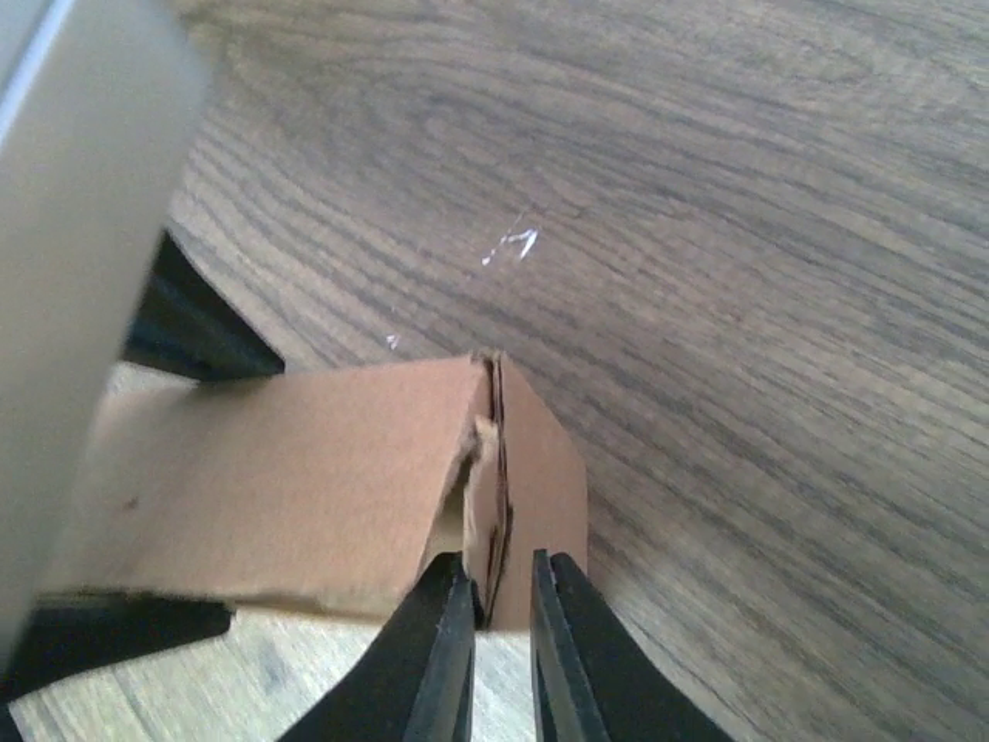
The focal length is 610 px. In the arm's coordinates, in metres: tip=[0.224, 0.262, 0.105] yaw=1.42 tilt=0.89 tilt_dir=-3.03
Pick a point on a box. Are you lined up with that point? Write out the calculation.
Box: pixel (297, 490)
Going straight down, the gripper lands at: (501, 588)
Offset right in the picture: about -0.031 m
Offset up in the picture: about 0.015 m
Picture right, in the arm's axes = (cos(yaw), sin(yaw)) = (cos(1.42), sin(1.42)) = (0.150, 0.989)
Picture up, in the arm's axes = (-sin(yaw), cos(yaw)) = (-0.989, 0.150)
Move = offset right * picture right + offset up * picture up = -0.031 * (0.150, 0.989) + 0.015 * (-0.989, 0.150) = (-0.019, -0.028) m
Target = tip + move = (0.224, 0.262) + (-0.019, -0.028) = (0.205, 0.234) m
Distance to move = sqrt((-0.019)^2 + (-0.028)^2) = 0.034 m
Lined up (within 0.02 m)? 0.034 >= 0.02, so no
